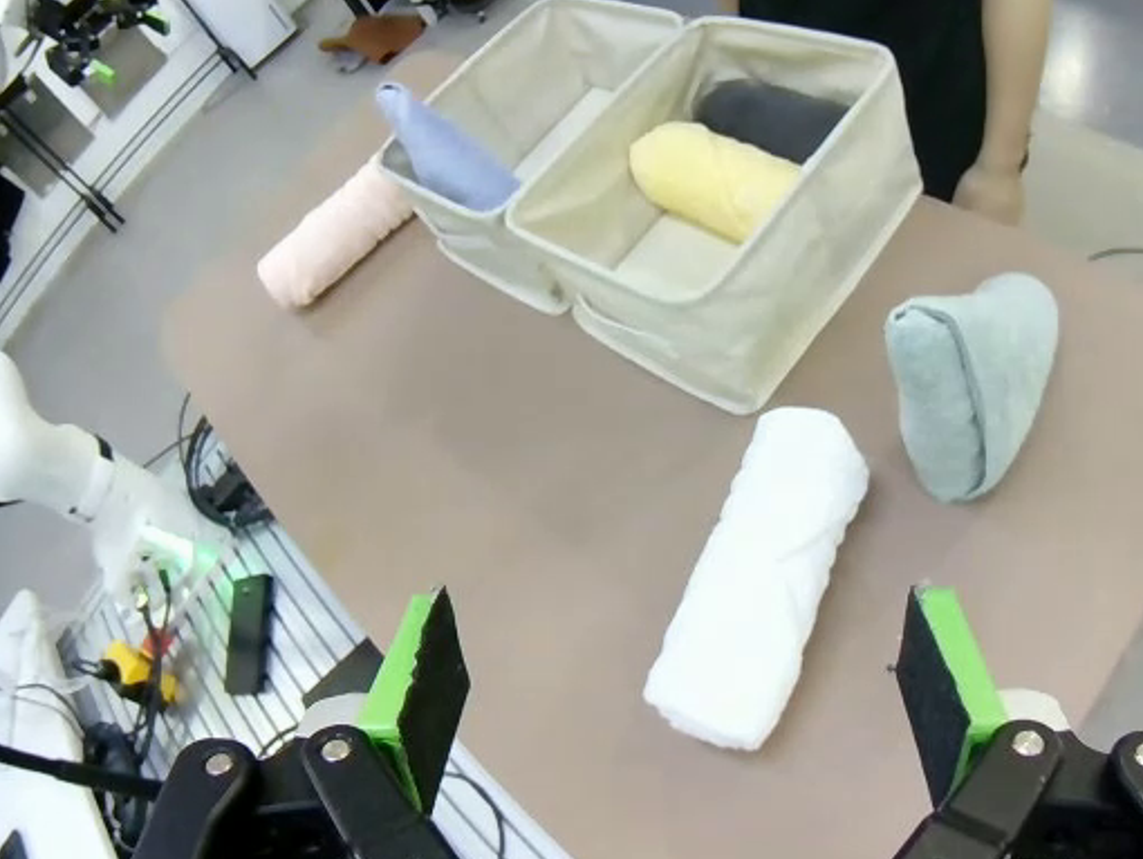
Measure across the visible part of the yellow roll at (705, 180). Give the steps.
True size ≈ 7.8 cm
Opposite edges: (690, 219), (723, 138)
Size in the image = √((723 − 690)² + (219 − 138)²) = 87 px
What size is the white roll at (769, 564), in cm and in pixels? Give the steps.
True size ≈ 21.9 cm
Opposite edges: (696, 737), (833, 418)
Size in the image = √((833 − 696)² + (737 − 418)²) = 347 px
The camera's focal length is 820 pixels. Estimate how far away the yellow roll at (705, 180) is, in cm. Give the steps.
Distance = focal length × true size ÷ size in the image = 820 × 7.8 ÷ 87 = 73.5 cm
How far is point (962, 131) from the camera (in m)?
0.807
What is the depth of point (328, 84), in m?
3.153
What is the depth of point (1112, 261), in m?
1.560
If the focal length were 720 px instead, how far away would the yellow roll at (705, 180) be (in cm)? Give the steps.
Distance = focal length × true size ÷ size in the image = 720 × 7.8 ÷ 87 = 64.6 cm
